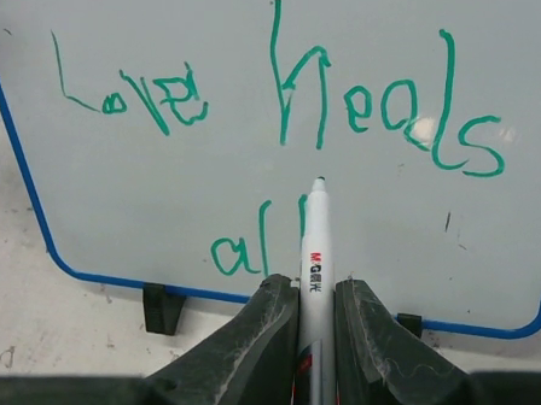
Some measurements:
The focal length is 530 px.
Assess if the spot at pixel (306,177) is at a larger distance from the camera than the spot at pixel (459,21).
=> yes
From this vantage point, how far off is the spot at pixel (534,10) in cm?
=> around 19.1 cm
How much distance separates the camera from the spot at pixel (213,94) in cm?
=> around 25.9 cm
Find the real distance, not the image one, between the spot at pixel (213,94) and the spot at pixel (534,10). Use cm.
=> around 14.5 cm
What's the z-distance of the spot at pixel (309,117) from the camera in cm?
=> around 24.5 cm
